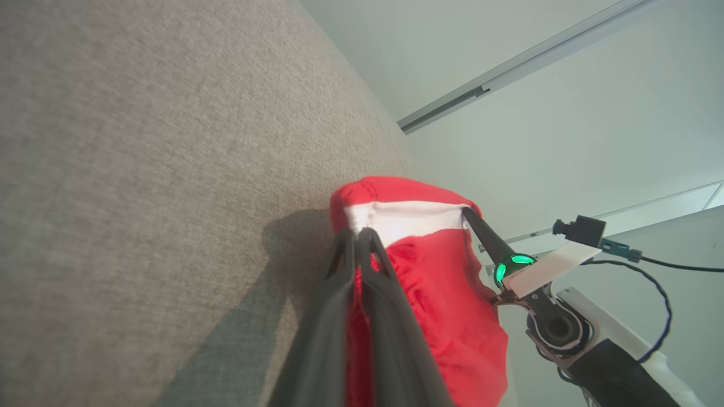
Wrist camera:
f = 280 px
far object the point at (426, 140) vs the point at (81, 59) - the point at (426, 140)
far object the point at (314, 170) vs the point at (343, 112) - the point at (343, 112)
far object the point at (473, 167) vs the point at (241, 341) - the point at (473, 167)
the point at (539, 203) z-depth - 111.3 cm
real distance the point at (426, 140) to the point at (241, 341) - 80.1 cm
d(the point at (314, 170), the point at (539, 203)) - 119.4 cm
